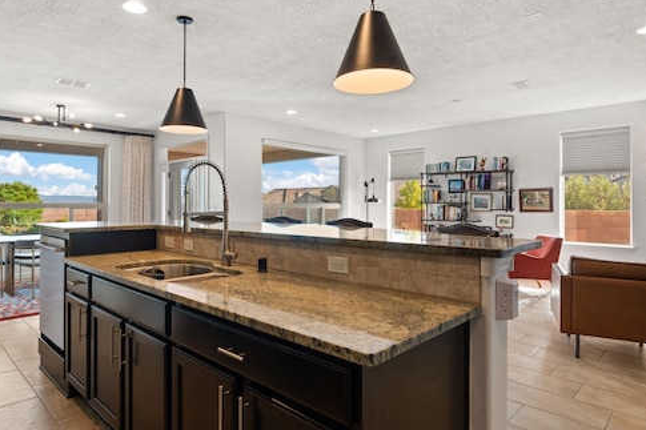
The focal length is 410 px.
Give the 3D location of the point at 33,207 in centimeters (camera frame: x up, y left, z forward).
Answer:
(13, 485, 655)

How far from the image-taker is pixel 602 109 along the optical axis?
629 cm

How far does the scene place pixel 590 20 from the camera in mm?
3258

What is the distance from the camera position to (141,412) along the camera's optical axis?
188 centimetres

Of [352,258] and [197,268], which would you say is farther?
[197,268]

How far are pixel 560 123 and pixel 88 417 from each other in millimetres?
7114

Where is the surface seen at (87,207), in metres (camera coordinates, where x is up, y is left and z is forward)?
(0.15, 4.32, 7.22)

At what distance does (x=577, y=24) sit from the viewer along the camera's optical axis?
3.32 meters

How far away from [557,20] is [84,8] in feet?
11.6

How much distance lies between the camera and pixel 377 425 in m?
1.14

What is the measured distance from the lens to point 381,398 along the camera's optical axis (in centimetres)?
116

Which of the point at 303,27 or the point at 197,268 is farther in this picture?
the point at 303,27

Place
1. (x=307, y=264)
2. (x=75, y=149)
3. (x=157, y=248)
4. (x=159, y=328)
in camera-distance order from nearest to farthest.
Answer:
(x=159, y=328) → (x=307, y=264) → (x=157, y=248) → (x=75, y=149)

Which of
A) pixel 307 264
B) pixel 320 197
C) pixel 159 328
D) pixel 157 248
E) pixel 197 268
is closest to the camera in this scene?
pixel 159 328

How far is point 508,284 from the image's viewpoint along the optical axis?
1.55 metres

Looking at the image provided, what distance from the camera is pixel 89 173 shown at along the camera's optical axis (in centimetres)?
731

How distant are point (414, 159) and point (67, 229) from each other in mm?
6976

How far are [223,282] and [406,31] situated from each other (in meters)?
2.59

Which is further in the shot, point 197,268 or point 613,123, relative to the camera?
point 613,123

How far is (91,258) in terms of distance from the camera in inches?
102

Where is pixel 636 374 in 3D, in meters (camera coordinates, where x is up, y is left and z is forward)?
(-1.18, -2.30, 3.26)

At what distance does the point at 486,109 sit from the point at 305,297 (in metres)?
5.68

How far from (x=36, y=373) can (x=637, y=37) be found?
5532 mm
